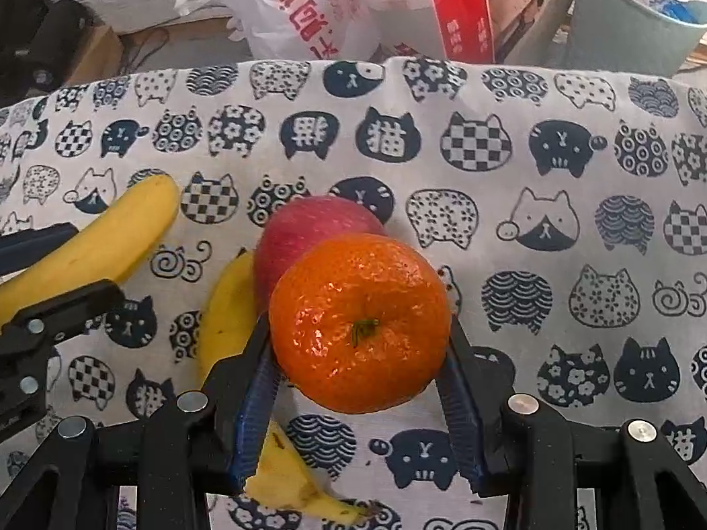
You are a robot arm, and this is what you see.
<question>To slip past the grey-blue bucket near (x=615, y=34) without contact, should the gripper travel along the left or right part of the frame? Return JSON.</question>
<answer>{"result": "left"}</answer>
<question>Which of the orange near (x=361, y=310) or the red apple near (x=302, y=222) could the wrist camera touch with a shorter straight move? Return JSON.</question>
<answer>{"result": "the orange"}</answer>
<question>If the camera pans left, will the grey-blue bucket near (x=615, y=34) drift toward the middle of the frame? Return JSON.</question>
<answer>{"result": "no"}</answer>
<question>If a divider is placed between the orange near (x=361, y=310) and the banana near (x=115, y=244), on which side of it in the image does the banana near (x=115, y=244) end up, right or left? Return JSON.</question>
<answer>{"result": "left"}</answer>
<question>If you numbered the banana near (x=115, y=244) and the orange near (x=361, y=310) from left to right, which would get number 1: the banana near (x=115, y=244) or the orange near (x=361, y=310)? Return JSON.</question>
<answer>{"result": "the banana"}</answer>
